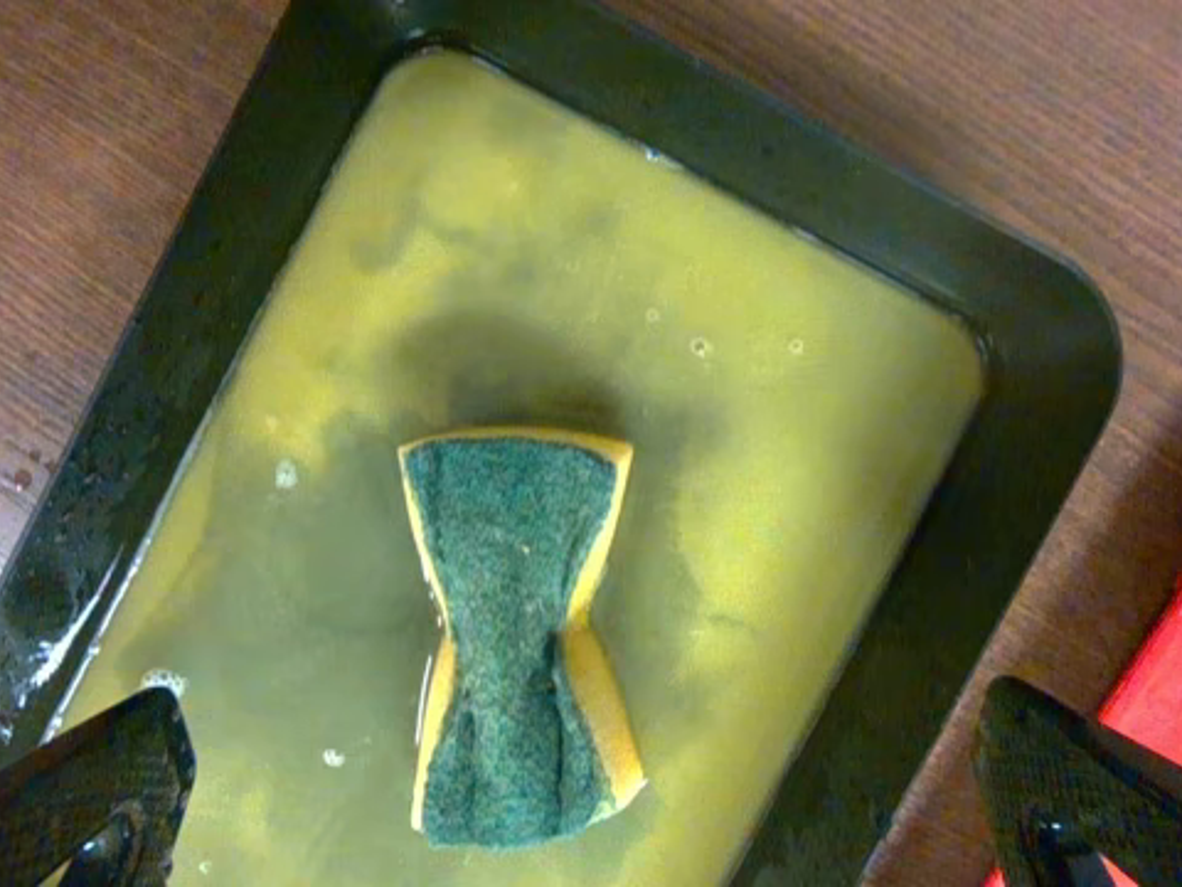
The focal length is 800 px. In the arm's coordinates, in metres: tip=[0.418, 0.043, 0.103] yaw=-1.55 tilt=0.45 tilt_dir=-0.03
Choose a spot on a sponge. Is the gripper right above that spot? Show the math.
Sponge: pixel (528, 762)
Where the gripper would land: (574, 592)
Gap right in the picture: about -0.010 m
Gap up in the picture: about -0.038 m
Picture right, in the arm's axes = (cos(yaw), sin(yaw)) = (cos(-1.55), sin(-1.55)) = (0.021, -1.000)
Picture up, in the arm's axes = (-sin(yaw), cos(yaw)) = (1.000, 0.021)
Move = gap right * picture right + gap up * picture up = -0.010 * (0.021, -1.000) + (-0.038) * (1.000, 0.021) = (-0.038, 0.009) m
New position = tip + move = (0.418, 0.043) + (-0.038, 0.009) = (0.380, 0.052) m
Distance to move = sqrt((-0.038)^2 + 0.009^2) = 0.039 m
Lined up (within 0.02 m)? 0.039 >= 0.02, so no
